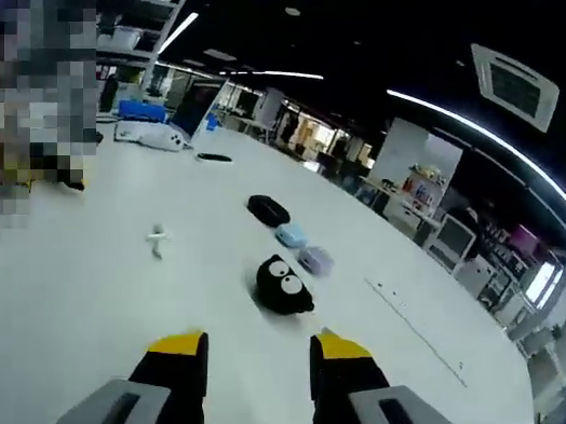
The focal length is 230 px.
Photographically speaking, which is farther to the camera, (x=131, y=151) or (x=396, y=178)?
(x=396, y=178)

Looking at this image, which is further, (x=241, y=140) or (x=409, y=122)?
(x=409, y=122)

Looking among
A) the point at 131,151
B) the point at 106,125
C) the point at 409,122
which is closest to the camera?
the point at 131,151

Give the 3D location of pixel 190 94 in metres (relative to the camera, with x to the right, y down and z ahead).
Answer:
(-0.364, -0.490, 0.790)

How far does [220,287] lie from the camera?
223mm

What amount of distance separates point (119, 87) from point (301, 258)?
2.094m

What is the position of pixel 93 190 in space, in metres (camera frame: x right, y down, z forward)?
(-0.292, -0.040, 0.264)

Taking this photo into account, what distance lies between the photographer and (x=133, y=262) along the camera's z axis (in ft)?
0.636

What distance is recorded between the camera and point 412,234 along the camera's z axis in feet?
7.990

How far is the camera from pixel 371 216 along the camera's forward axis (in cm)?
85.4

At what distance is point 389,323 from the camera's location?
280 millimetres

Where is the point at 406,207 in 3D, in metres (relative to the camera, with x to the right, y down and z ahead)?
(1.556, -0.076, 2.571)

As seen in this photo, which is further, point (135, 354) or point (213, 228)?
point (213, 228)

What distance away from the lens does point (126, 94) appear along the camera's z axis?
1.470 m

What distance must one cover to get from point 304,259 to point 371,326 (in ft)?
0.454

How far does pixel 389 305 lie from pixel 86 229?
446mm

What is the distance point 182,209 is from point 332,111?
19.160ft

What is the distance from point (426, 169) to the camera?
3057mm

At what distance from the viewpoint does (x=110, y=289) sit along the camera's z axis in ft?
0.497

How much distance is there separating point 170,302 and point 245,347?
0.079 metres

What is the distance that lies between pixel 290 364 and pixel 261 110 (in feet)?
20.460

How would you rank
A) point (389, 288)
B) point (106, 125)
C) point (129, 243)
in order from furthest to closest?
point (106, 125), point (389, 288), point (129, 243)

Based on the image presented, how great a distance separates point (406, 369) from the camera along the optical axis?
0.662ft
